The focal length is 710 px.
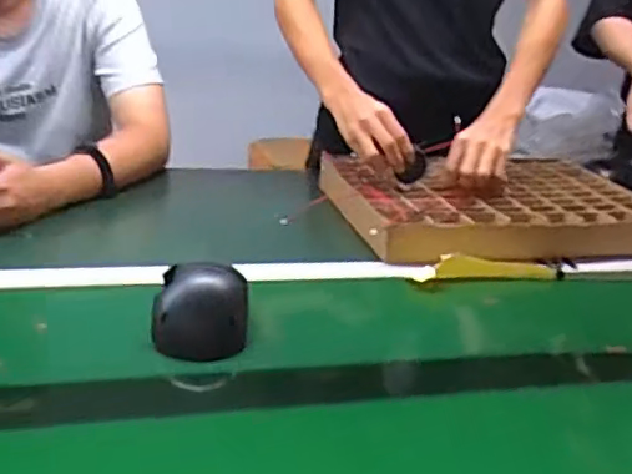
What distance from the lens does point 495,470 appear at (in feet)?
3.258

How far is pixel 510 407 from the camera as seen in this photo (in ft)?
3.191

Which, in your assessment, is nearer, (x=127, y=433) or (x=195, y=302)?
(x=195, y=302)

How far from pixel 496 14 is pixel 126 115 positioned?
24.13 inches

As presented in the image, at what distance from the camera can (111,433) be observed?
1.052m

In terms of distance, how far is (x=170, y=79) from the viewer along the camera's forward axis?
233.0 cm

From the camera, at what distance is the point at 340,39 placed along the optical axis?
1156mm

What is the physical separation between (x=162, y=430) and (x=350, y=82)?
59.0cm

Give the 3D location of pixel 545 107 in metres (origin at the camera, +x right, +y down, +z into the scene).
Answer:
(0.727, -0.409, 2.250)

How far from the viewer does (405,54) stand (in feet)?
3.531

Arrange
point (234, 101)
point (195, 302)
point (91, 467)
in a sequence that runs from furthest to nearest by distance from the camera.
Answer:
point (234, 101) → point (91, 467) → point (195, 302)

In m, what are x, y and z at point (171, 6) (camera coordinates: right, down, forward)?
(-0.457, -0.727, 2.250)

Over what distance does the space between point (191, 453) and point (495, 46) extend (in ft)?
2.633

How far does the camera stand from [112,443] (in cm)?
105.1

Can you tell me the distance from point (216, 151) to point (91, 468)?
5.085 feet

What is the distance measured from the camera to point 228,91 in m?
2.338

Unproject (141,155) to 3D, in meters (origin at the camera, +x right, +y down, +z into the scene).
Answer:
(-0.263, -0.123, 1.074)

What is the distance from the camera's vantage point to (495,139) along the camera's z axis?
0.976 metres

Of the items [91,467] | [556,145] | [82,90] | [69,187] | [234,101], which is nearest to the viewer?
[69,187]

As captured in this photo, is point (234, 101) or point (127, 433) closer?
point (127, 433)

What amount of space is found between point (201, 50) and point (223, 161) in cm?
38.0

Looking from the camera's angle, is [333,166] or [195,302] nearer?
[195,302]

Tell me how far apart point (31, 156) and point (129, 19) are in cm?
27.5
